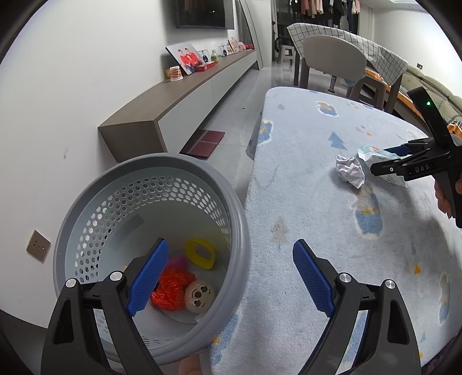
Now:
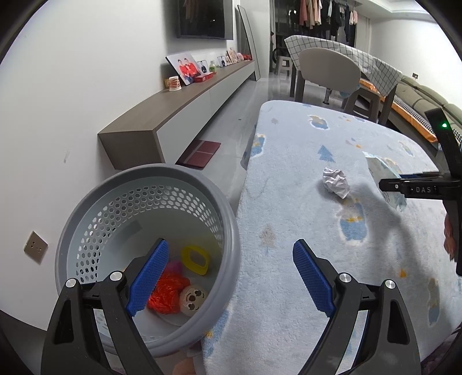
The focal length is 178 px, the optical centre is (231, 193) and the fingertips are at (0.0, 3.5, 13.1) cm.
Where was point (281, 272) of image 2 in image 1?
[294, 270]
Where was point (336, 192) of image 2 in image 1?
[350, 181]
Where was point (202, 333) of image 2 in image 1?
[209, 340]
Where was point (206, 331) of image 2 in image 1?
[213, 337]
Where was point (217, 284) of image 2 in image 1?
[226, 285]
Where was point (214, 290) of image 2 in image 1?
[223, 292]
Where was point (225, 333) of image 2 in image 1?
[234, 339]
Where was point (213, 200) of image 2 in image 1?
[218, 191]
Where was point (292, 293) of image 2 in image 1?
[307, 293]
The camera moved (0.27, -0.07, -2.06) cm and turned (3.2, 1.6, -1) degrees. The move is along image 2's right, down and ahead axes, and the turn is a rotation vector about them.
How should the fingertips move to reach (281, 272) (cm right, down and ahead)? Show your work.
In image 1: (294, 270)
Lens distortion: large, but it has little effect on this depth
Without the rotation = (294, 270) rotated by (-3.2, -1.6, 1) degrees = (289, 282)
Parallax in y = 282 - 272 = 10 px
Pixels from centre = 282 - 193 = 89 px
Depth = (focal length * move down - pixels from centre * move ahead) / parallax = (178 * (-0.07) - 89 * (-2.06)) / 10 = (-12.46 - (-183.34)) / 10 = 170.88 / 10 = 17.1 cm
Right of the camera: about 5.3 cm
Down from the camera: about 8.4 cm
From the fingertips = (right, down, depth) - fingertips = (5.3, 8.4, 17.1) - (0.0, 3.5, 13.1) = (5.3, 4.9, 4.0) cm
Between the fingers? no
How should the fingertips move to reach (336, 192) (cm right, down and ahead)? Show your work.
In image 1: (350, 181)
Lens distortion: too large to triangulate
Depth: about 22.1 cm
Right of the camera: about 14.9 cm
Down from the camera: about -0.2 cm
From the fingertips = (right, down, depth) - fingertips = (14.9, -0.2, 22.1) - (0.0, 3.5, 13.1) = (14.9, -3.7, 9.0) cm
Between the fingers? no
